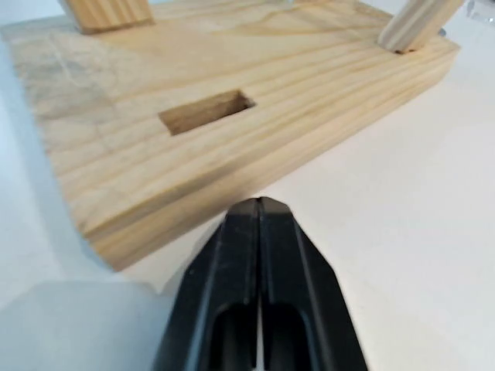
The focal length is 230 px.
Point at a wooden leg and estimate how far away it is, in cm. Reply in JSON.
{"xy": [93, 15], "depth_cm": 11.9}
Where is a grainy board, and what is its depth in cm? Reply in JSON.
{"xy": [138, 183], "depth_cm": 7.1}
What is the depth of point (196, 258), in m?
0.07
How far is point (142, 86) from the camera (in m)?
0.10
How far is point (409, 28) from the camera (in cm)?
14.3
